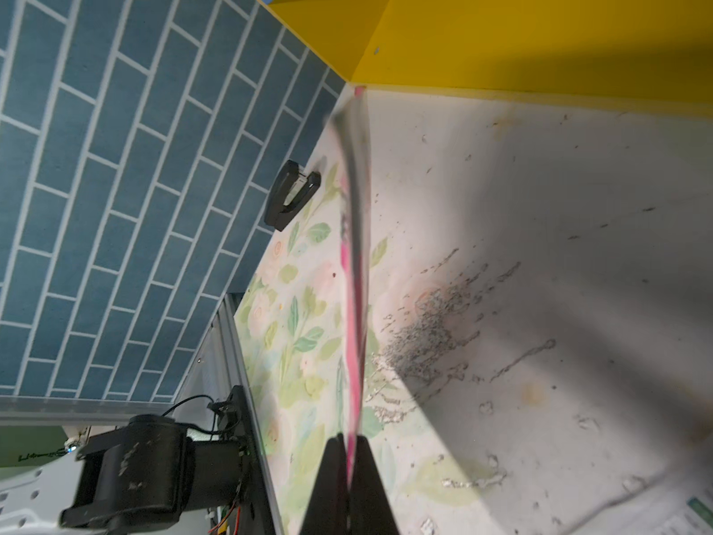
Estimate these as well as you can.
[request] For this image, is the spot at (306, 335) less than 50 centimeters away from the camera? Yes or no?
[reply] Yes
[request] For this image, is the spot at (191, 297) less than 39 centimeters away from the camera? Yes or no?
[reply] No
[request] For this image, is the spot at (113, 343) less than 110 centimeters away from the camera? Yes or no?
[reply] Yes
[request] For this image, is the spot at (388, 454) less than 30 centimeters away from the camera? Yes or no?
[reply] Yes
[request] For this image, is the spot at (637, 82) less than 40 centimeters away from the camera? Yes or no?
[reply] Yes
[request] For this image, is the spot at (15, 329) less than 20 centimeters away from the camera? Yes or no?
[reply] No
